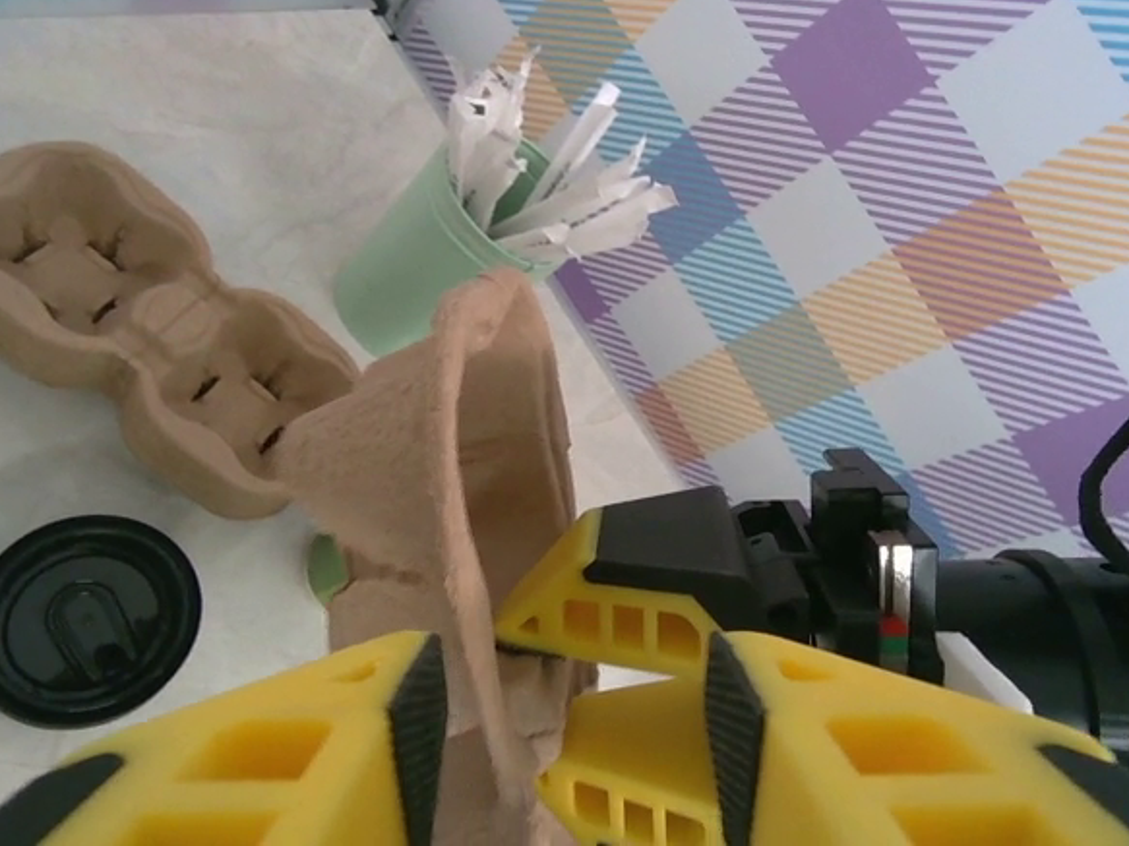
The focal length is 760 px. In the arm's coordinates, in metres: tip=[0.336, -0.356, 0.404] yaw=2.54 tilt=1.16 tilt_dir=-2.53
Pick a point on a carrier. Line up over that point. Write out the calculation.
Carrier: pixel (481, 498)
Going straight down, the gripper lands at: (45, 822)
Offset right in the picture ≈ 0.039 m
Offset up in the picture ≈ 0.065 m
Picture right, in the arm's axes = (cos(yaw), sin(yaw)) = (cos(2.54), sin(2.54)) = (-0.824, 0.566)
Picture up, in the arm's axes = (-sin(yaw), cos(yaw)) = (-0.566, -0.824)
Move = offset right * picture right + offset up * picture up = 0.039 * (-0.824, 0.566) + 0.065 * (-0.566, -0.824) = (-0.069, -0.031) m
Target = tip + move = (0.336, -0.356) + (-0.069, -0.031) = (0.267, -0.387) m
Length of the move = sqrt((-0.069)^2 + (-0.031)^2) = 0.076 m
Already lined up (within 0.02 m)? 0.076 >= 0.02, so no
